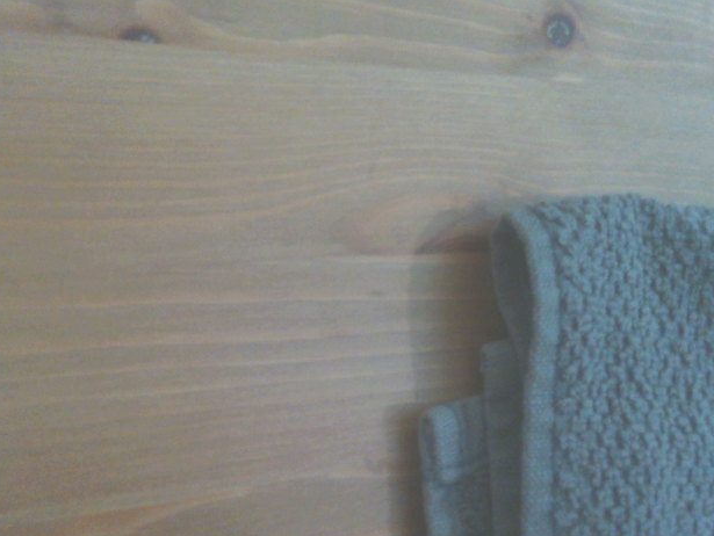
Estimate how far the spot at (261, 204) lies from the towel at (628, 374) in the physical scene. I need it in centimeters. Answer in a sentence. A straight line from the towel at (628, 374) to the spot at (261, 204) would be 9.5 cm long.
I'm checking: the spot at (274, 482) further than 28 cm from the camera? nope
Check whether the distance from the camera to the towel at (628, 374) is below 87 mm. nope
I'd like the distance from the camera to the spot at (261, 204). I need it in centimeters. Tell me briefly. The spot at (261, 204) is at a depth of 16.0 cm.
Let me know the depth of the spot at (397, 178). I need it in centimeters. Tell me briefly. The spot at (397, 178) sits 17.5 cm from the camera.
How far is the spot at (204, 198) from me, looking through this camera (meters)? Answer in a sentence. The spot at (204, 198) has a depth from the camera of 0.155 m.
